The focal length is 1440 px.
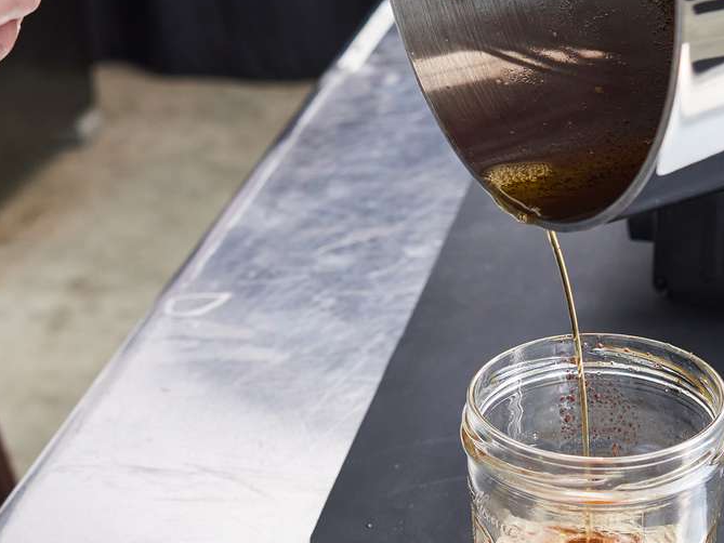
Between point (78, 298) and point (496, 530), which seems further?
point (78, 298)

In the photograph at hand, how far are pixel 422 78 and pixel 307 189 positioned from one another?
480 mm

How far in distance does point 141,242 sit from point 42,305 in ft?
0.88

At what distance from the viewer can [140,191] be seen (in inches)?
117

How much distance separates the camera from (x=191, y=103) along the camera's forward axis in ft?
11.1

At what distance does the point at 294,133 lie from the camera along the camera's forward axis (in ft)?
4.01

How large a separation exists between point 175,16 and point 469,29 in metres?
2.86

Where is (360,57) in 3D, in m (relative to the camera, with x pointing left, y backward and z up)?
(0.00, -1.39, 0.21)

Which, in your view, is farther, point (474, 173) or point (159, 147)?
point (159, 147)

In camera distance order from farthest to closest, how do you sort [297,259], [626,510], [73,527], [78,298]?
1. [78,298]
2. [297,259]
3. [73,527]
4. [626,510]

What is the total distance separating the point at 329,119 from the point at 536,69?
62 cm

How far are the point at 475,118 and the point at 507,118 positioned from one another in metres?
0.01

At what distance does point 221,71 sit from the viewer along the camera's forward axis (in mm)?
3487

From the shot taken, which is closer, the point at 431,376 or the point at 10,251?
the point at 431,376

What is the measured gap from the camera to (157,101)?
3.42 meters

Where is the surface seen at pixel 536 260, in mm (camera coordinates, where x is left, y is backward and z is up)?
(-119, -982, 8)

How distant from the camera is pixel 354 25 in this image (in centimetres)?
336

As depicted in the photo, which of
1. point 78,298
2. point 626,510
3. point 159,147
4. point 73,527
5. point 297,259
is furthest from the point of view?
point 159,147

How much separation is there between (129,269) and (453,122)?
210cm

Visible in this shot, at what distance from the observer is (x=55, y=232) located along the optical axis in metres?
2.84

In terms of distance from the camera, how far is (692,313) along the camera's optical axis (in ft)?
2.97

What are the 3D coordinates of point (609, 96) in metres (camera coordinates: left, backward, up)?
(-0.11, -0.63, 0.08)

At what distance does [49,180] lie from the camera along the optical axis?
3.05 metres
